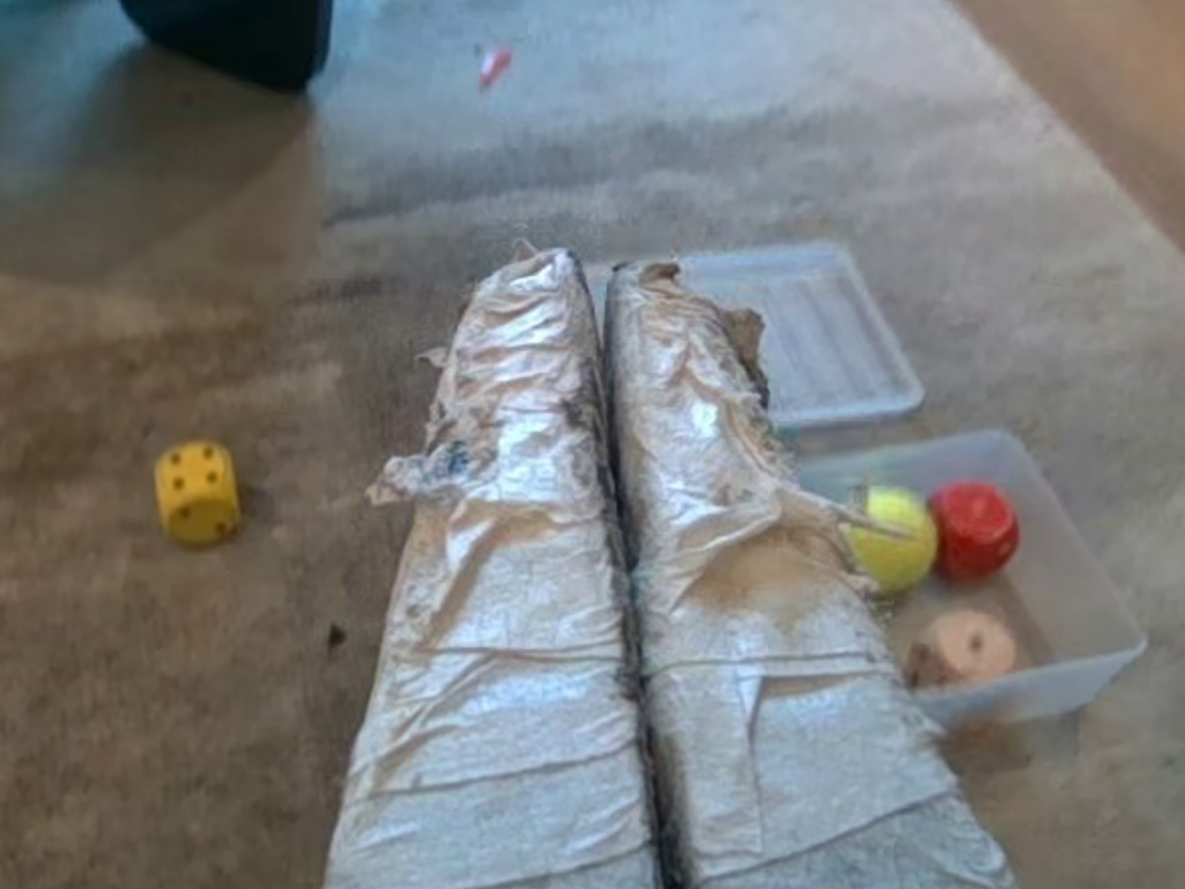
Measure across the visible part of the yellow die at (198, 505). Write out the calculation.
Physical size ≈ 7.0 cm
Edge pixels: (190, 442), (204, 545)
Size in the image = √((204 - 190)² + (545 - 442)²) = 104 px
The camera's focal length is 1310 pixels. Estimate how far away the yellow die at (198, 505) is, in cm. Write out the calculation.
Depth = focal length · physical size / size in the image = 1310 · 7.0 / 104 = 88.2 cm
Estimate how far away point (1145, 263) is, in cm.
112.1
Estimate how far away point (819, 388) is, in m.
0.995
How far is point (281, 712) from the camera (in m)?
0.801
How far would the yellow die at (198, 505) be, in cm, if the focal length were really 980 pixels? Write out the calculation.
Depth = focal length · physical size / size in the image = 980 · 7.0 / 104 = 66.0 cm
